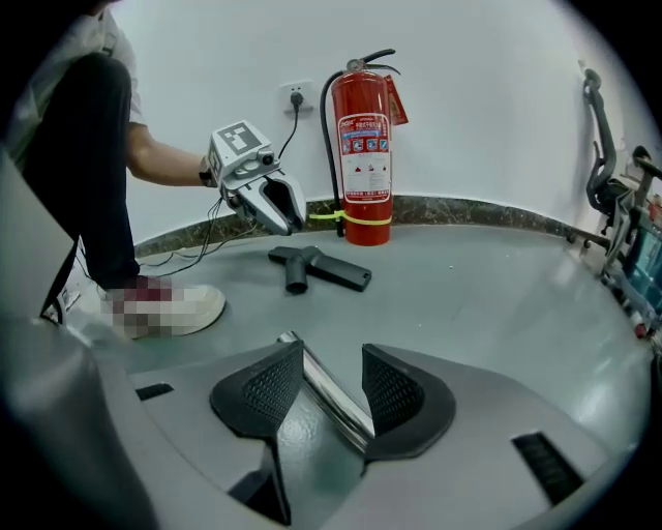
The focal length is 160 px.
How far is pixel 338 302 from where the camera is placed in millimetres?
259

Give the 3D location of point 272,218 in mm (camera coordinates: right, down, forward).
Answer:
(-86, -67, 212)

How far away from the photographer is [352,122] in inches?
10.03

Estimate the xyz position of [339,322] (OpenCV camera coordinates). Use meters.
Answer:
(0.012, 0.086, 0.228)

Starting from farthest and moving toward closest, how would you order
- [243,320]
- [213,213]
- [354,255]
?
[213,213], [354,255], [243,320]

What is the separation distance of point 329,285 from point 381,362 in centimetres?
22.0

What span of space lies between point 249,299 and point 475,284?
1.506ft

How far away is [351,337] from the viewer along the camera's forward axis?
20.5cm

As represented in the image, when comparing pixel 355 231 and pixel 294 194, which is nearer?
pixel 294 194

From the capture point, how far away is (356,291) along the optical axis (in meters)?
0.278

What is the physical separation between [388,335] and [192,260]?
2.104 feet

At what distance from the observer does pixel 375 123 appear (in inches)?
9.75

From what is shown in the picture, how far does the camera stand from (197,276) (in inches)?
14.34

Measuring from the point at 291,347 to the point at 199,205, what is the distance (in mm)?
676

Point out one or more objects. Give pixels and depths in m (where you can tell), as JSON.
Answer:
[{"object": "wand", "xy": [331, 394], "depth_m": 0.128}, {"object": "wall socket", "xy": [305, 91]}, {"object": "nozzle", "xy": [322, 270], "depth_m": 0.300}]

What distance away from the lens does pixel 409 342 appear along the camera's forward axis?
189mm

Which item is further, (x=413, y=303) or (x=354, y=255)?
(x=354, y=255)

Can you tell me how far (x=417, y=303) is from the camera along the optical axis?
23.9 cm
